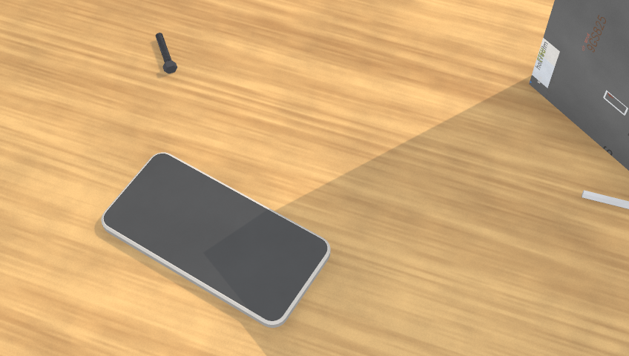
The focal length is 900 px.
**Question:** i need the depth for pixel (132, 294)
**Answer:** 61.0 cm

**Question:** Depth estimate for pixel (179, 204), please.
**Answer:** 63.7 cm

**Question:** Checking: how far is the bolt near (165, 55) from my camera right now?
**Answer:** 70.9 cm

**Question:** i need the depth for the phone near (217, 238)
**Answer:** 62.2 cm

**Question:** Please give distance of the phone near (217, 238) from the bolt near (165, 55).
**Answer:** 17.1 cm

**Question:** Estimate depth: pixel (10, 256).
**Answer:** 62.6 cm

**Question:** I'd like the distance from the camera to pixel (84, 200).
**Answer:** 64.9 cm

